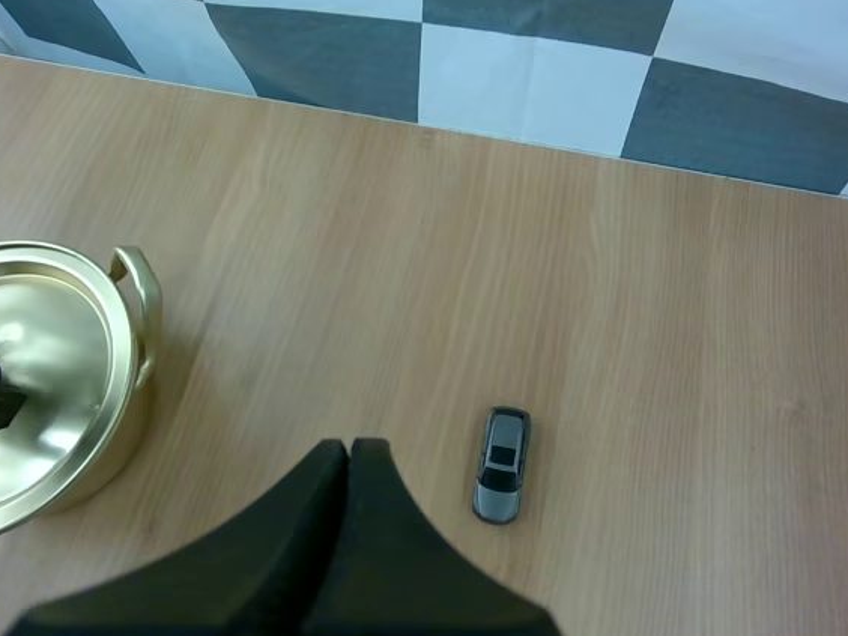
If the robot picked up the car at <508, 424>, it would carry it to the lid at <33, 311> by moving it to the left in the frame.
Looking at the image, the lid at <33, 311> is positioned relative to the car at <508, 424> in this vertical direction: up.
